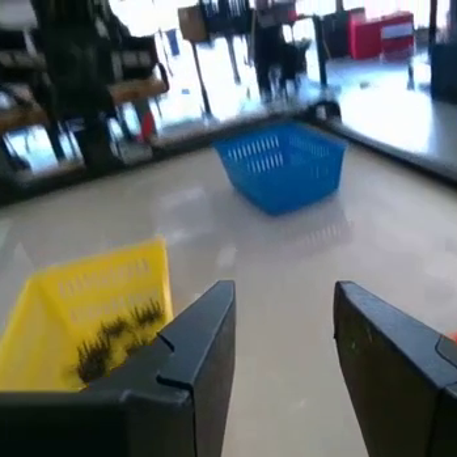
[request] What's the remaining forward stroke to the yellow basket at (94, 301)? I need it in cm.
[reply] ~21.7 centimeters
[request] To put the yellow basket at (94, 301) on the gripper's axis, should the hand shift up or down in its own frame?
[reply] down
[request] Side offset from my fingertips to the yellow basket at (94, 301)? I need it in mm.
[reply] 145 millimeters left
